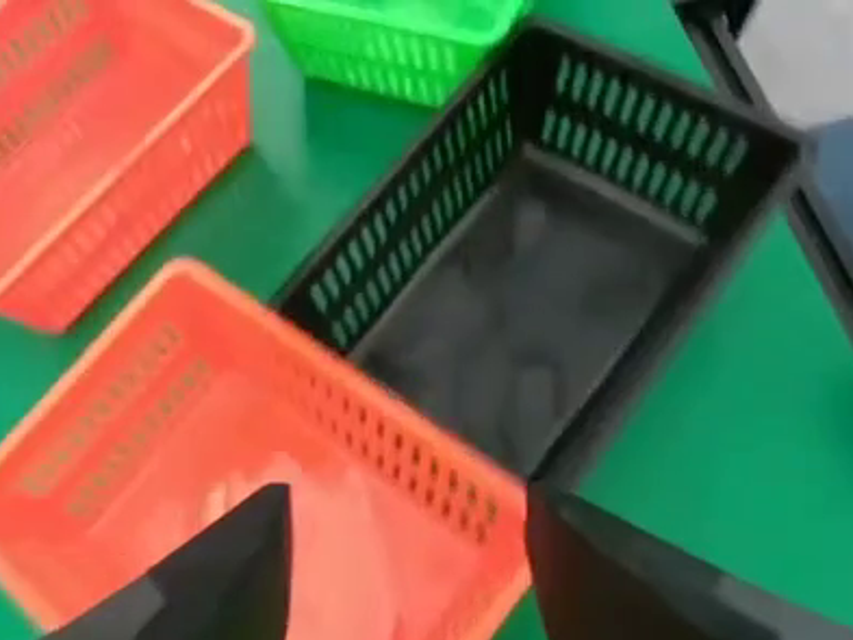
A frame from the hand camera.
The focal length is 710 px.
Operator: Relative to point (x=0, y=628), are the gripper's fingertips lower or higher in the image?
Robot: higher
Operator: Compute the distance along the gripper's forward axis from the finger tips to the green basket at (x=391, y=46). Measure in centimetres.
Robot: 21.3 centimetres
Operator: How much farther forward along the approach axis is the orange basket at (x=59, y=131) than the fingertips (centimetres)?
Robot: 26.3 centimetres
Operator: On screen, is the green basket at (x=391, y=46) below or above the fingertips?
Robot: above
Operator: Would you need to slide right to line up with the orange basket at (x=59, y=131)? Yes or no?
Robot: no
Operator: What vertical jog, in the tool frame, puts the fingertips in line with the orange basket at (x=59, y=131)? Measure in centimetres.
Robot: 6.1 centimetres up
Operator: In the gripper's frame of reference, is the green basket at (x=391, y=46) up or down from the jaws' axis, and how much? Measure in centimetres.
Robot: 9.1 centimetres up
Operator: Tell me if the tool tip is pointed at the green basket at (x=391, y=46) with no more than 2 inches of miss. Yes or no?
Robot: no
